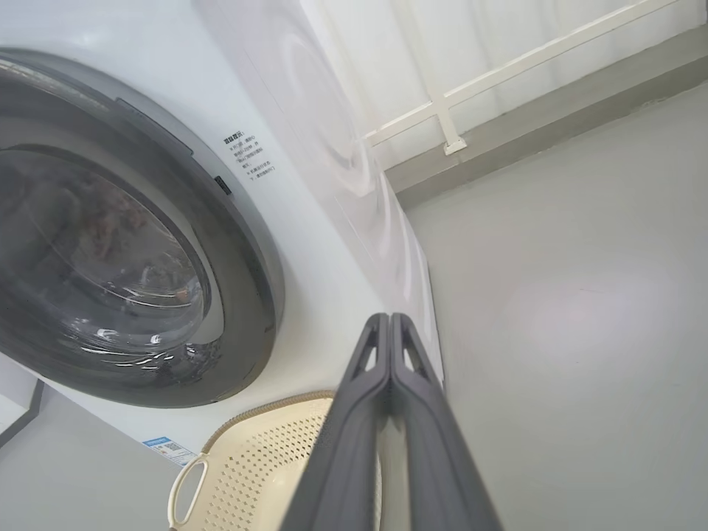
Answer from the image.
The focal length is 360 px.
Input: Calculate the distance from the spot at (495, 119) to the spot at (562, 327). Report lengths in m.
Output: About 0.945 m.
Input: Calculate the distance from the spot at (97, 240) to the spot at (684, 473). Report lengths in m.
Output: About 0.746 m.
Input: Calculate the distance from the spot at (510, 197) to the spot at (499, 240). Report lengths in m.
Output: About 0.197 m.
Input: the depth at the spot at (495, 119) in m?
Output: Close to 1.291 m.
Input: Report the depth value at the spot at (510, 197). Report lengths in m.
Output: 0.995 m or so.
